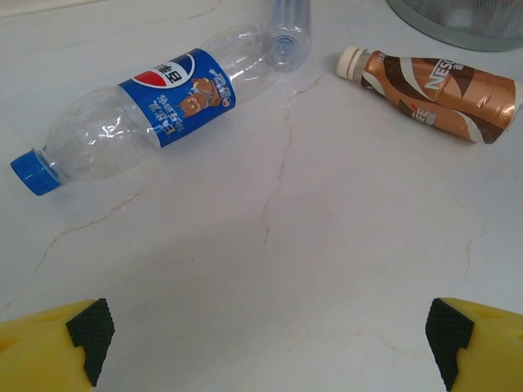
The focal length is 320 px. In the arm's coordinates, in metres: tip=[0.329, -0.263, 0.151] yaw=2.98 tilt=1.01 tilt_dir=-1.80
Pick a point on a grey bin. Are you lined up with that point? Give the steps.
Grey bin: at (476, 24)
Spot straight below the gripper: (246, 359)
Offset right in the image ~ 0.258 m
Offset up in the image ~ 0.346 m
Image right, in the arm's axes = (cos(yaw), sin(yaw)) = (cos(2.98), sin(2.98)) = (-0.987, 0.161)
Image up, in the arm's axes = (-sin(yaw), cos(yaw)) = (-0.161, -0.987)
Move = offset right * image right + offset up * image up = 0.258 * (-0.987, 0.161) + 0.346 * (-0.161, -0.987) = (-0.310, -0.300) m
Goal = tip + move = (0.329, -0.263) + (-0.310, -0.300) = (0.019, -0.563) m
Distance to move = sqrt((-0.310)**2 + (-0.300)**2) = 0.431 m
Lined up (within 0.02 m)? 0.431 >= 0.02, so no
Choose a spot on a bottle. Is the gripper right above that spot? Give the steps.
Bottle: at (117, 124)
Spot straight below the gripper: (246, 359)
Offset right in the image ~ -0.102 m
Offset up in the image ~ 0.151 m
Image right, in the arm's axes = (cos(yaw), sin(yaw)) = (cos(2.98), sin(2.98)) = (-0.987, 0.161)
Image up, in the arm's axes = (-sin(yaw), cos(yaw)) = (-0.161, -0.987)
Move = offset right * image right + offset up * image up = -0.102 * (-0.987, 0.161) + 0.151 * (-0.161, -0.987) = (0.076, -0.165) m
Goal = tip + move = (0.329, -0.263) + (0.076, -0.165) = (0.405, -0.428) m
Distance to move = sqrt(0.076**2 + (-0.165)**2) = 0.182 m
Lined up (within 0.02 m)? 0.182 >= 0.02, so no
